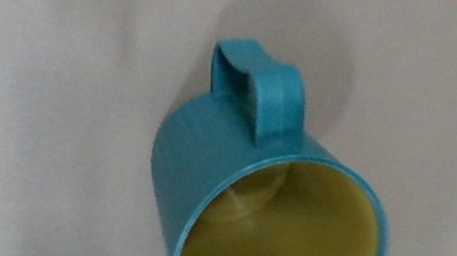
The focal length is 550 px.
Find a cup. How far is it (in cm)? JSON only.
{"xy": [270, 221], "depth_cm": 25.9}
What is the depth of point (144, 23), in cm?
25.1
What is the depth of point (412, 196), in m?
0.307
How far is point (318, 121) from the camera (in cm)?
28.2
